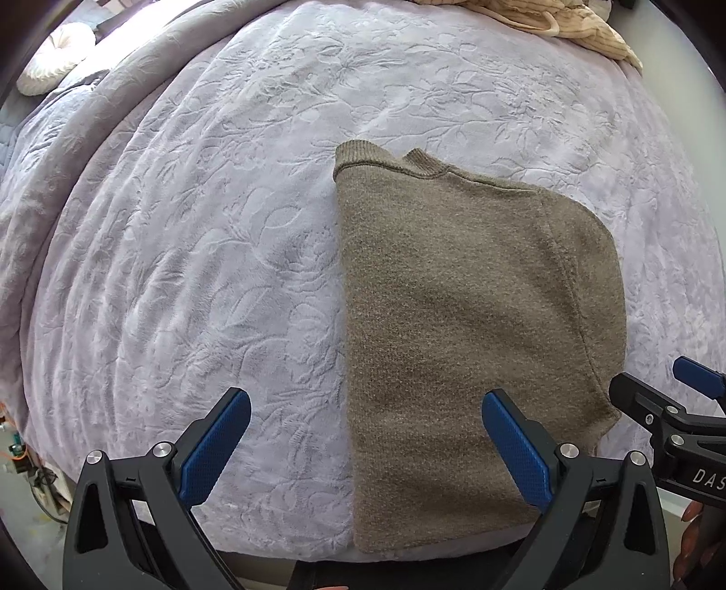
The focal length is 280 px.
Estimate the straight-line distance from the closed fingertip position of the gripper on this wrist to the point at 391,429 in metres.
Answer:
0.031

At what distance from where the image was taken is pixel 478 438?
134 millimetres

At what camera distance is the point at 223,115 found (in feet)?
0.679

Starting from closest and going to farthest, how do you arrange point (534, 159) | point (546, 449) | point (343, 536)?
point (546, 449) → point (343, 536) → point (534, 159)

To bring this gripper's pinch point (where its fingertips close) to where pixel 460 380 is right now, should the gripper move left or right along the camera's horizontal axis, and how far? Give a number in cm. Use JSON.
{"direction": "right", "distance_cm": 5.2}

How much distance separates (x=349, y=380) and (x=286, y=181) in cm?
16.1

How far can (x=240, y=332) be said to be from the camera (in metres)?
0.185

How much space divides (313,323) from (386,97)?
0.730 ft

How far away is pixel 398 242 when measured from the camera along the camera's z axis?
16.4 centimetres

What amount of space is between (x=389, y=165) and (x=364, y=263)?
8.8 cm

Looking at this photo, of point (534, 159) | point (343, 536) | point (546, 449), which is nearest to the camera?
point (546, 449)

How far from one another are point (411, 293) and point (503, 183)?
0.418 feet

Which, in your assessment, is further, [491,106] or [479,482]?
[491,106]

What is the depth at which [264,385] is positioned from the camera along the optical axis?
0.179 meters

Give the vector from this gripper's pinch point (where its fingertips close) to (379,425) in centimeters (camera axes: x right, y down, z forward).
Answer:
(0.8, 2.5, 0.6)

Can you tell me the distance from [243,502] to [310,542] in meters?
0.060

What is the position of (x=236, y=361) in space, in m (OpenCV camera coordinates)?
(-0.091, 0.037, 0.182)

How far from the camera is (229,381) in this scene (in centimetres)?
18.0

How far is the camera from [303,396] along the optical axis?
17.5cm

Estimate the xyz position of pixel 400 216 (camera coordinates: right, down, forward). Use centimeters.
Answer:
(2.3, -5.9, 17.3)

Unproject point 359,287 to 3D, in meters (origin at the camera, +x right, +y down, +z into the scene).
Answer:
(-0.003, -0.012, 0.154)

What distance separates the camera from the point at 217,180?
203 mm

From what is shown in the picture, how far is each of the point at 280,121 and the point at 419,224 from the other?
0.170 m

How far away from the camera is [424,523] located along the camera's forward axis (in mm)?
132

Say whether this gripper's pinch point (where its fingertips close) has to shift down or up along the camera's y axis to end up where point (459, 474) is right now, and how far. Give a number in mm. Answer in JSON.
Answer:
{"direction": "down", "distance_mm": 58}

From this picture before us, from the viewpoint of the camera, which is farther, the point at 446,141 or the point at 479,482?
the point at 446,141

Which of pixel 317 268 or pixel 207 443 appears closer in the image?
pixel 207 443
